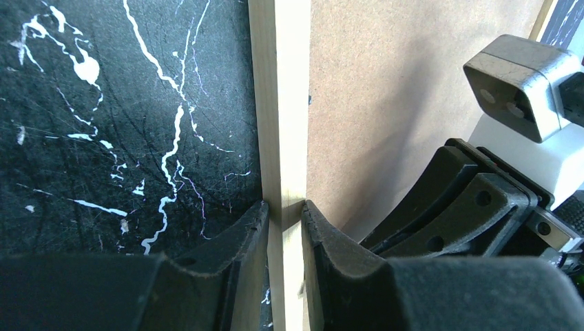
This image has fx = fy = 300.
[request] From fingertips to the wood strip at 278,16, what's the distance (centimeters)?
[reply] about 8.5 cm
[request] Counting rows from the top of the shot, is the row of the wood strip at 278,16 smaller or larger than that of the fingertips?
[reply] smaller
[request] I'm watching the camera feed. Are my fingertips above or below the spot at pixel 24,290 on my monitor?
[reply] above
